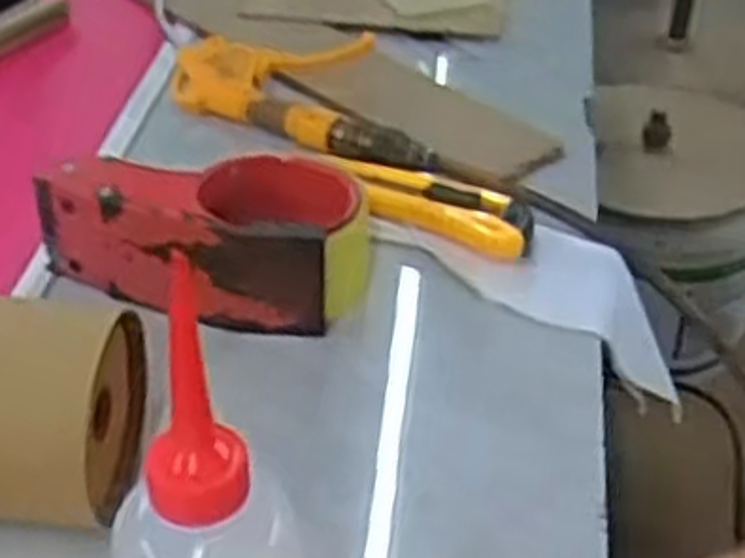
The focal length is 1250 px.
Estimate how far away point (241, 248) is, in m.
0.58
